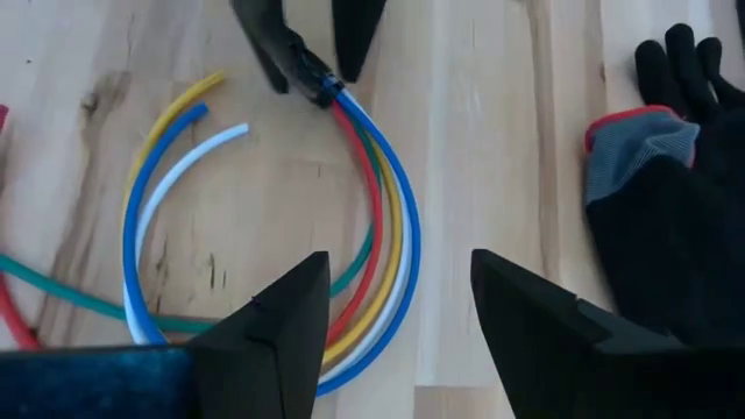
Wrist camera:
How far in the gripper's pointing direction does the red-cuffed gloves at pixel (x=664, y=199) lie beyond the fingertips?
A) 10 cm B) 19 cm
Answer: A
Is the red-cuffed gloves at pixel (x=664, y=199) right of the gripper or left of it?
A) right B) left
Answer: A
